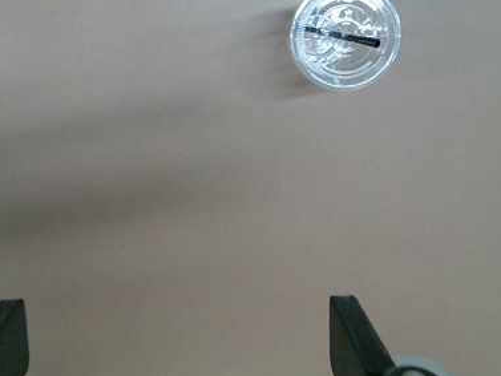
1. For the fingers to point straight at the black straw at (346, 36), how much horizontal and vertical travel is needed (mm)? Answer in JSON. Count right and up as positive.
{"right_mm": 132, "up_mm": 98}
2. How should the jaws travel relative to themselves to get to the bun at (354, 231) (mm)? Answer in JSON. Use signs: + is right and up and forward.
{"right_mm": null, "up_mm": null, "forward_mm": null}
